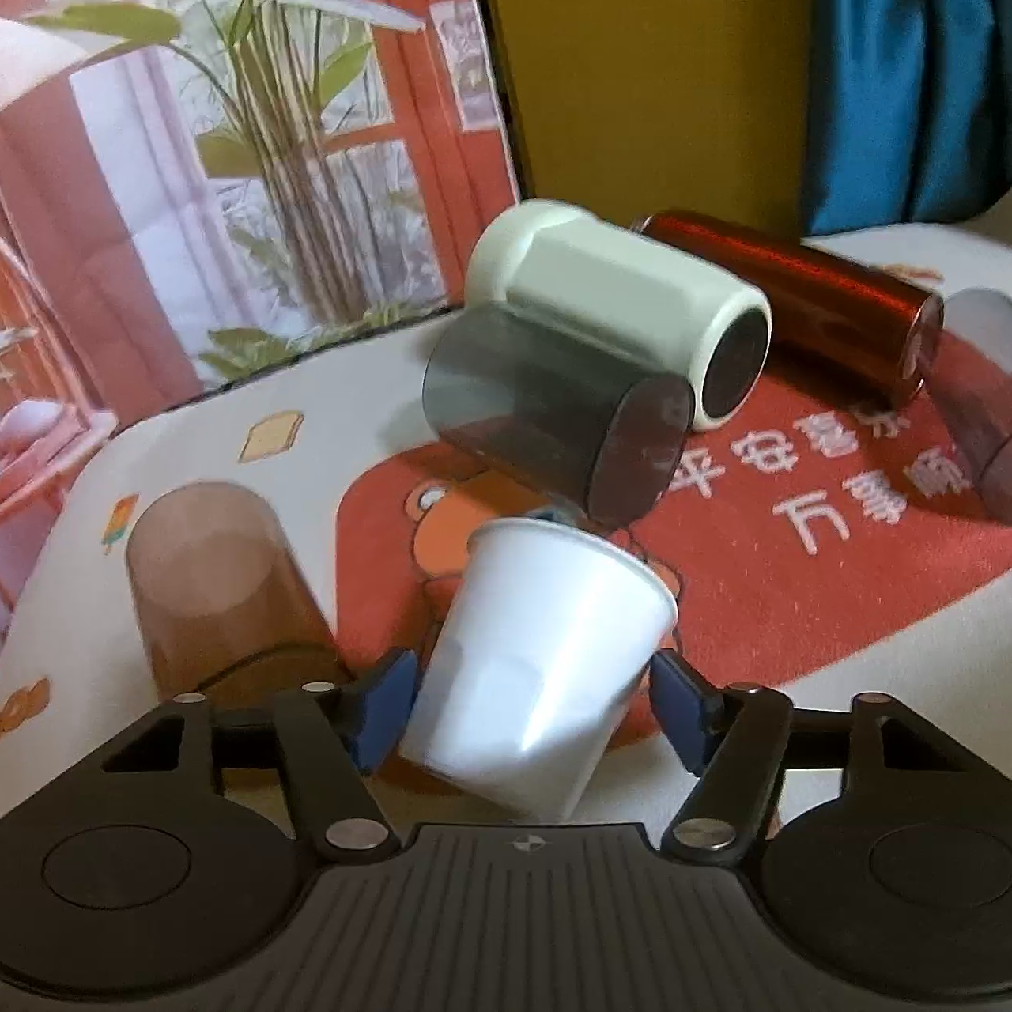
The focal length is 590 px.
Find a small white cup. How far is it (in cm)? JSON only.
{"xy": [555, 624], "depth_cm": 13.3}
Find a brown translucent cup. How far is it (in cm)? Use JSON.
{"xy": [234, 628], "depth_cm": 14.8}
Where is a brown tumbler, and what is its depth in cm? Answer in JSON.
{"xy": [849, 314], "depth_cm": 23.8}
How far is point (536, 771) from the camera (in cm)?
12.8
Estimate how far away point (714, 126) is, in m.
0.42
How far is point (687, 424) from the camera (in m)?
0.22
